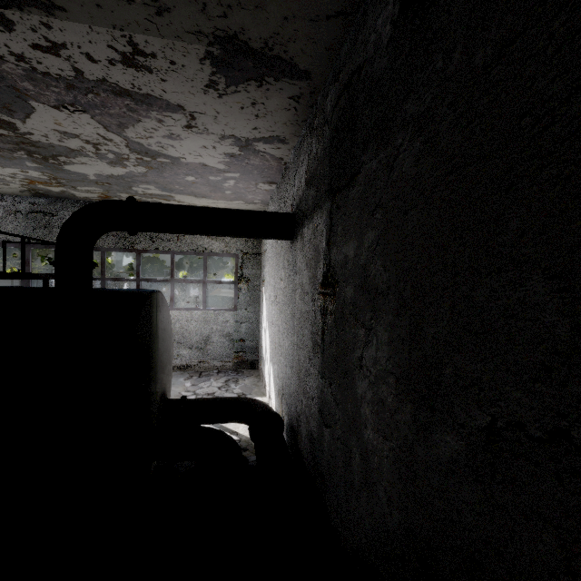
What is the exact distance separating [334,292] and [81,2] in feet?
13.9

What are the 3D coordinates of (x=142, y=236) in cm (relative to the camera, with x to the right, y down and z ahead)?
(-603, -221, 1187)

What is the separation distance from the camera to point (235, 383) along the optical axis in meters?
11.1

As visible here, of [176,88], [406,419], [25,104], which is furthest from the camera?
[25,104]

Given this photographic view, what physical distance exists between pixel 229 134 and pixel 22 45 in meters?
3.07

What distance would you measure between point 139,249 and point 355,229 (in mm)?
11186

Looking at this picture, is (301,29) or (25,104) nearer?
(301,29)

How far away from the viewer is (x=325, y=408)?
392 cm

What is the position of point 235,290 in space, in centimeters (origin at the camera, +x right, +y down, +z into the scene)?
(-241, 2, 1273)

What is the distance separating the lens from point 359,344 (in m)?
2.95

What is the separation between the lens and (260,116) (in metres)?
5.18

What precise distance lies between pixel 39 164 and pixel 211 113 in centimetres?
598

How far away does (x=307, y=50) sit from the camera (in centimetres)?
366

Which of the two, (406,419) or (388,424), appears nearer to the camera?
(406,419)

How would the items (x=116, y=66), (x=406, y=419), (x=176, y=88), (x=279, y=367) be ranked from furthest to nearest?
(x=279, y=367) > (x=176, y=88) > (x=116, y=66) > (x=406, y=419)

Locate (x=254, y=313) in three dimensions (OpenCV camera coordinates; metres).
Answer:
(-1.59, 1.03, 12.89)

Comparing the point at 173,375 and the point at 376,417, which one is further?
the point at 173,375

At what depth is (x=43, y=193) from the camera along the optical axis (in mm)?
10625

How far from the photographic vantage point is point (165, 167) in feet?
25.3

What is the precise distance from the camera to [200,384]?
35.3 feet

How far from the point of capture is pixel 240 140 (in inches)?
239

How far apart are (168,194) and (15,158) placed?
154 inches

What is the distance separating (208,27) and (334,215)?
2610 millimetres
